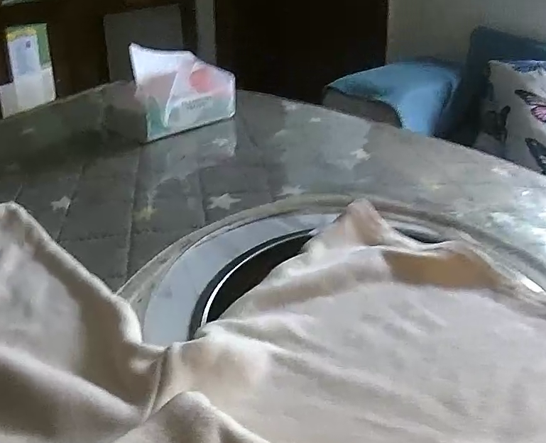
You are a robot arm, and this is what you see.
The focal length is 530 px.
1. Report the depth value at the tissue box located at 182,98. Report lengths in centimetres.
55.0 cm
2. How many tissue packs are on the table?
Just one
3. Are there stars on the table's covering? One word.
Yes
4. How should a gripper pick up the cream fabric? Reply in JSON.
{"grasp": "pinch a raised fold or edge", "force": "gentle", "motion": "lift slowly so it doesn't snag"}
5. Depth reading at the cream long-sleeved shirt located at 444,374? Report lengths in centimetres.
26.1 cm
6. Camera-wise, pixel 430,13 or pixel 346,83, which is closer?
Pixel 346,83
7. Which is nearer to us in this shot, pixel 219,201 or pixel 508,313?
Pixel 508,313
